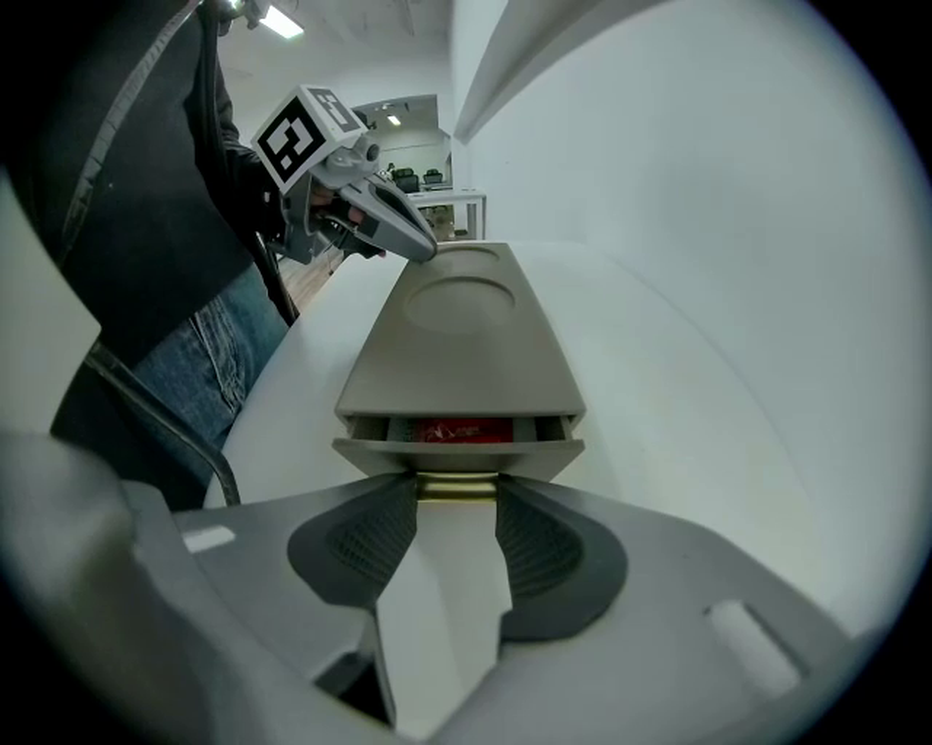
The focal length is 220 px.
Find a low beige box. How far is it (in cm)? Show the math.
Location: (460, 339)
Opposite edges: (359, 357), (566, 362)
Size in pixels = √((566 − 359)² + (362 − 357)²) = 207 px
True size ≈ 11.3 cm
Distance = focal length × true size ÷ size in pixels = 220 × 11.3 ÷ 207 = 12.0 cm
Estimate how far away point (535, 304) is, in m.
0.151
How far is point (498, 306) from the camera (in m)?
0.152
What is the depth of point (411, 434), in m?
0.103
